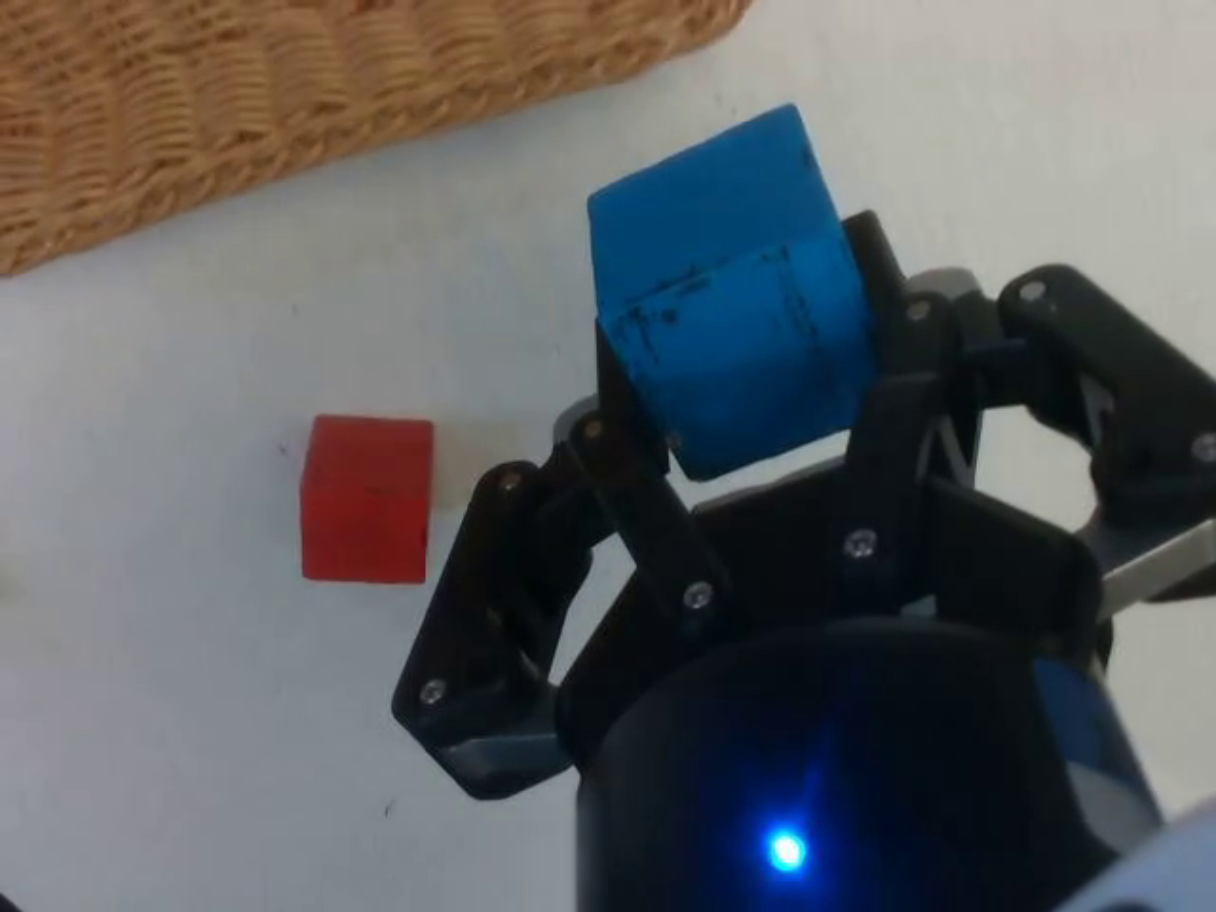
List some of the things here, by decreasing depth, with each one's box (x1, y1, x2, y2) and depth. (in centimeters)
red cube: [300, 416, 433, 583], 44.4 cm
wicker basket: [0, 0, 750, 274], 37.2 cm

